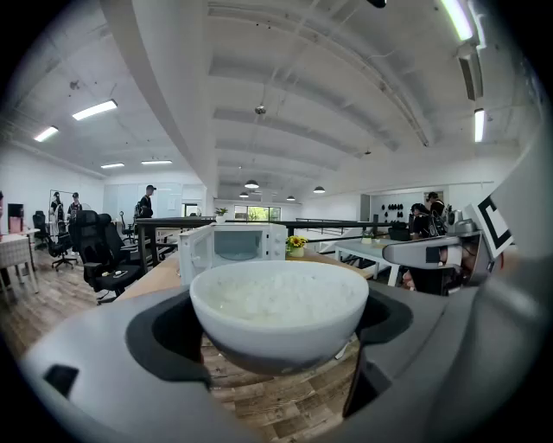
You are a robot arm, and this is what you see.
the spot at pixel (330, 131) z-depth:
3.33 metres
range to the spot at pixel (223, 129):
3.19 metres
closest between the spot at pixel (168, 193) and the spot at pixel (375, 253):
The spot at pixel (375, 253)
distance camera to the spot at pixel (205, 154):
2.92 metres
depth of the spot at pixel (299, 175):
5.91 metres
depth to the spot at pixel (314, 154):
4.67 metres
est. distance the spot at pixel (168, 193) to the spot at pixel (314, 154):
5.78 metres
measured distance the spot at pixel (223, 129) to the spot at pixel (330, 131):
3.19 metres
